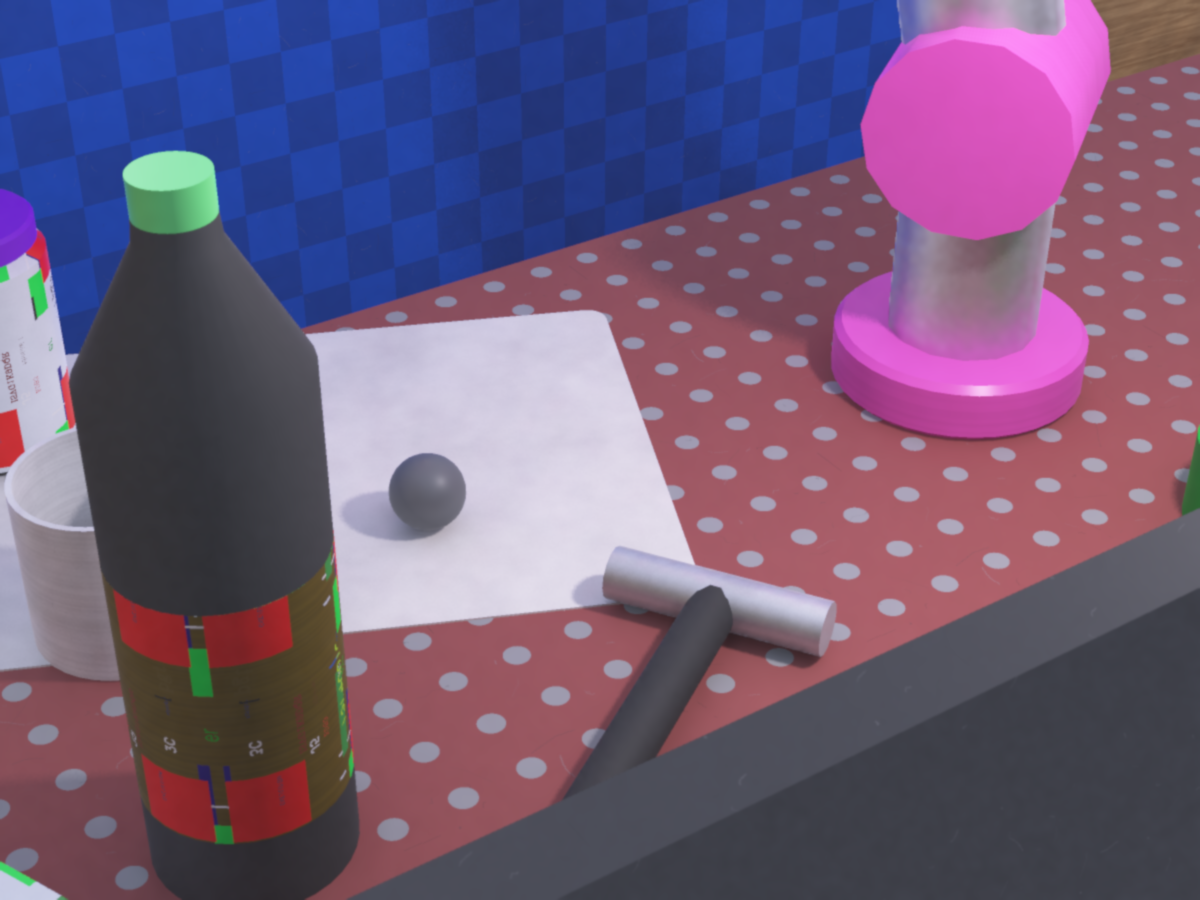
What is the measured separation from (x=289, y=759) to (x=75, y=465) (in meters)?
0.250

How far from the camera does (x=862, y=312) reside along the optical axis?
3.710ft

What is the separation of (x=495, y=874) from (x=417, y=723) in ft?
1.809

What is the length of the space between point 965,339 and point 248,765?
50.3 centimetres

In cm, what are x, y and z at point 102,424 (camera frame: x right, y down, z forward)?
(-17.0, -0.9, 67.2)

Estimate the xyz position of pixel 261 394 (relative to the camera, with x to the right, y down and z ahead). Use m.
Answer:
(-0.116, -0.019, 0.675)

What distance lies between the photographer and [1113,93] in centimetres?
147.3

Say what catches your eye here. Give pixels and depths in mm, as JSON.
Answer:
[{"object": "hammer", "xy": [690, 645], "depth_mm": 897}, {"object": "bottle", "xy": [217, 553], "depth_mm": 694}]

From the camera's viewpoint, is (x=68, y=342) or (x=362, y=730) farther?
(x=68, y=342)

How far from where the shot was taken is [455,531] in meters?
1.010

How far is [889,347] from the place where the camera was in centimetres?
109.9

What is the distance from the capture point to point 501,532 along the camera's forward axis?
101.0 centimetres

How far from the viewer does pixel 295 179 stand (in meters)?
1.479

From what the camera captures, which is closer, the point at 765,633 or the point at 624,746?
the point at 624,746

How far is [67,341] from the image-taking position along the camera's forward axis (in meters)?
1.436

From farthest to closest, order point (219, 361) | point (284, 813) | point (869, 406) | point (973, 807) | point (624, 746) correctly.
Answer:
1. point (869, 406)
2. point (624, 746)
3. point (284, 813)
4. point (219, 361)
5. point (973, 807)

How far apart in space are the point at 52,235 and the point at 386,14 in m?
0.293

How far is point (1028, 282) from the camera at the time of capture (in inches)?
42.15
